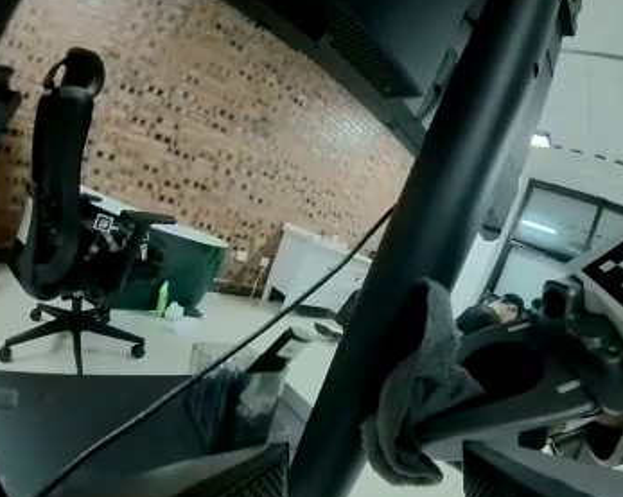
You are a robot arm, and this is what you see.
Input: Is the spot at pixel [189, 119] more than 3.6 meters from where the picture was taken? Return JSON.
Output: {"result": false}
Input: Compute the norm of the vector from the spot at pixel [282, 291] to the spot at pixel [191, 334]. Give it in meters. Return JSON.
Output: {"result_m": 1.175}
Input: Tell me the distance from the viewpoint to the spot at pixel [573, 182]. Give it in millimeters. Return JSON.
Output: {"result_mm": 2482}
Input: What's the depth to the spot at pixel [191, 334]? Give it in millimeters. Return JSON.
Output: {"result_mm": 1663}
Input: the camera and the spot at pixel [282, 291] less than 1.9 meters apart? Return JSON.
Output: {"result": false}
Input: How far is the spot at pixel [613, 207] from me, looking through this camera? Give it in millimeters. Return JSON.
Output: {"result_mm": 2154}
